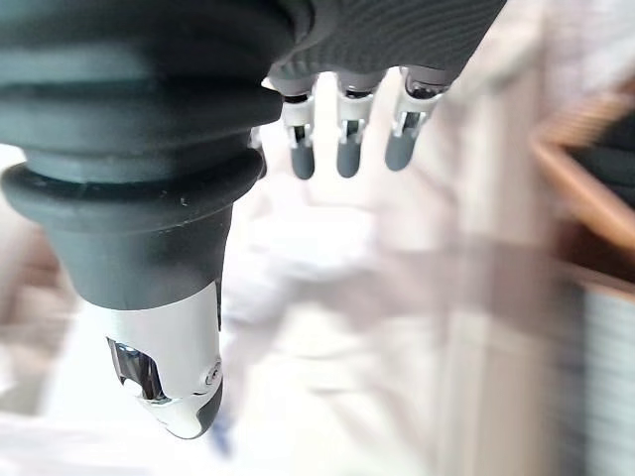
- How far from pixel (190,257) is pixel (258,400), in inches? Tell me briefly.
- It's about 12.2 inches.
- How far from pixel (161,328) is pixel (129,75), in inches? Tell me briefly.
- It's about 2.4 inches.
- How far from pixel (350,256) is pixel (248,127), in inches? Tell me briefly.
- It's about 12.4 inches.
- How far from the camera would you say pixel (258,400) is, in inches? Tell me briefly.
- Roughly 13.4 inches.
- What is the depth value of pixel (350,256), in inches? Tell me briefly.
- I'd estimate 14.6 inches.
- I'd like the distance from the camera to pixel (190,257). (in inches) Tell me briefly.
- Maybe 3.0 inches.
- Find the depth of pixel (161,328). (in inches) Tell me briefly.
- Its depth is about 3.3 inches.
